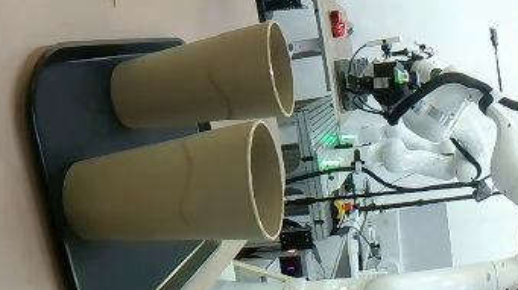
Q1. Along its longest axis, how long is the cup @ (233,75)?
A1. close to 168 millimeters

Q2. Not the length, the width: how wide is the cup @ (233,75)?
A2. About 71 millimeters.

